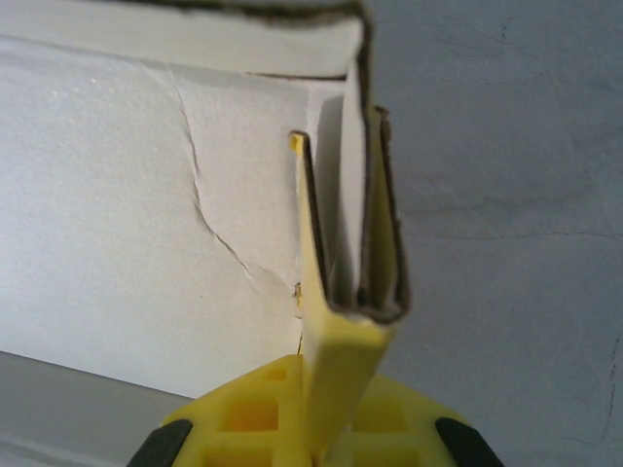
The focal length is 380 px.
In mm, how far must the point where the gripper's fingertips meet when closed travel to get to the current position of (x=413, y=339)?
84

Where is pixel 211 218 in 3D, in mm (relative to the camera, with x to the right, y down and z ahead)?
(-40, -7, 161)

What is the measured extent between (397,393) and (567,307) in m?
0.14

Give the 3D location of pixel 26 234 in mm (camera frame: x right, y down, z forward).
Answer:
(-118, 0, 160)

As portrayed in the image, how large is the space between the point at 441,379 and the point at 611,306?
8.5cm

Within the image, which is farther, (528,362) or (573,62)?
(573,62)

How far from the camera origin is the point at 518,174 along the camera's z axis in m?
0.18

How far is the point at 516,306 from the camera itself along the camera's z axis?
0.17 meters

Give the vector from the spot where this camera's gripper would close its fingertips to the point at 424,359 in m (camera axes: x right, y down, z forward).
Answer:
(0.049, 0.018, 0.070)

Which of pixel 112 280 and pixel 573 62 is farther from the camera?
pixel 573 62

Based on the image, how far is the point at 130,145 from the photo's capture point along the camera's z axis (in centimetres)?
16.6

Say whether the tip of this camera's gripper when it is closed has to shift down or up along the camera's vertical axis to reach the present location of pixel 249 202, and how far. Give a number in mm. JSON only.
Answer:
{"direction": "up", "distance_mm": 48}

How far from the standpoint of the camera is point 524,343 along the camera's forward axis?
16.5 centimetres

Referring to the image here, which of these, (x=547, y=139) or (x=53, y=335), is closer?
(x=53, y=335)

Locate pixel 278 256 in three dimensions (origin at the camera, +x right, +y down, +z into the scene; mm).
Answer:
(-11, 9, 154)

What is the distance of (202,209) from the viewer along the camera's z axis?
16.2cm

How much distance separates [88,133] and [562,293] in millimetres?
221

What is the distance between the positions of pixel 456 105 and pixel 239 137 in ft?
0.34

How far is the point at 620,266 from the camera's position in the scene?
172mm

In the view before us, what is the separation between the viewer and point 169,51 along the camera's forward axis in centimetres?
17.4

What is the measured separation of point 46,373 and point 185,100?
5.13 inches

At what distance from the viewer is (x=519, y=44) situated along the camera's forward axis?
7.32 inches

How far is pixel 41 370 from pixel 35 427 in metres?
0.02

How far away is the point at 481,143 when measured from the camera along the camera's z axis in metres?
0.18

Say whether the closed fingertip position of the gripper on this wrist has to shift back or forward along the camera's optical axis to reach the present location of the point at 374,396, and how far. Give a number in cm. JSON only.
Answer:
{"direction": "back", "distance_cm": 2.2}
